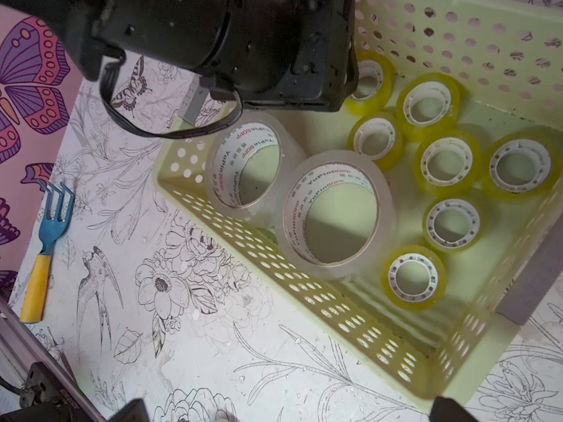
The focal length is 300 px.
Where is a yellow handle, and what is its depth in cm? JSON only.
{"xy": [37, 288], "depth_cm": 46.3}
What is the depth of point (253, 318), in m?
0.312
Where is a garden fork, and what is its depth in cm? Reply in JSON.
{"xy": [54, 224], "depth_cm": 47.4}
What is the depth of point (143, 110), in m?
0.424
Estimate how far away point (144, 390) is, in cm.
36.4
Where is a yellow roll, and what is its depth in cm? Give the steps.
Pixel: (419, 299)
Opposite edges: (412, 310), (416, 245)
Size in pixels = sqrt((416 - 412)**2 + (310 - 245)**2) = 65 px
True size ~ 4.8 cm
Distance = focal length * true size / size in pixels = 300 * 4.8 / 65 = 22.2 cm
